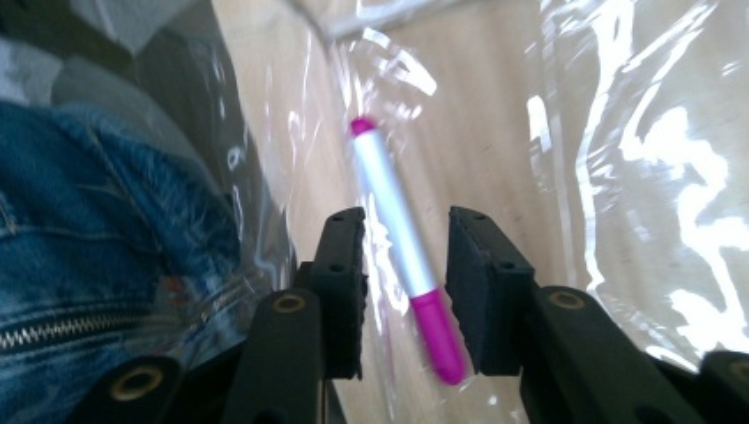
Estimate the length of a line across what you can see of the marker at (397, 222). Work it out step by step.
Physical size ≈ 13.8 cm
Edges: (359, 119), (458, 382)
Size in the image = √((458 - 359)² + (382 - 119)²) = 281 px
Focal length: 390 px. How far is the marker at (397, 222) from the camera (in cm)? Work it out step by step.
Depth = focal length × physical size / size in the image = 390 × 13.8 / 281 = 19.2 cm
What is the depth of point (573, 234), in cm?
17.8
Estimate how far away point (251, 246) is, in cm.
26.6
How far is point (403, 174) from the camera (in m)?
0.193
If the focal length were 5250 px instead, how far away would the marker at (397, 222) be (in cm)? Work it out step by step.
Depth = focal length × physical size / size in the image = 5250 × 13.8 / 281 = 257.8 cm
